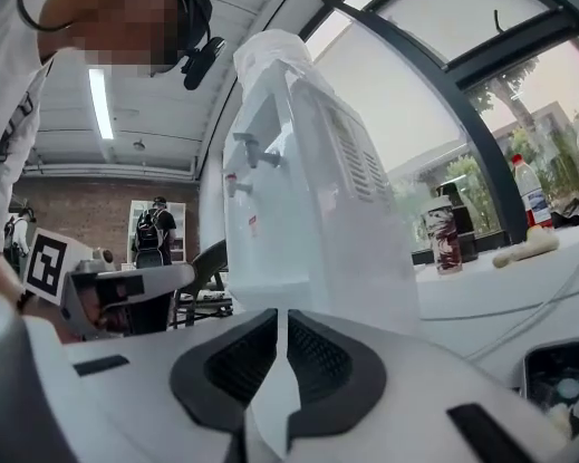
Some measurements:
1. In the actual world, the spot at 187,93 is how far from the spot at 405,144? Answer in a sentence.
It's about 2.62 metres.
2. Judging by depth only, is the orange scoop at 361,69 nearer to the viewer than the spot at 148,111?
This image doesn't seem to have an orange scoop in it.
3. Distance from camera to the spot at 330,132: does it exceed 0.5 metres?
no
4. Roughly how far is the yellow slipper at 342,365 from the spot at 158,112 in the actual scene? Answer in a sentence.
I can't answer that: there isn't a yellow slipper in the photo.
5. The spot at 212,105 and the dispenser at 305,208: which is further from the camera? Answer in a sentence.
The spot at 212,105 is further away.
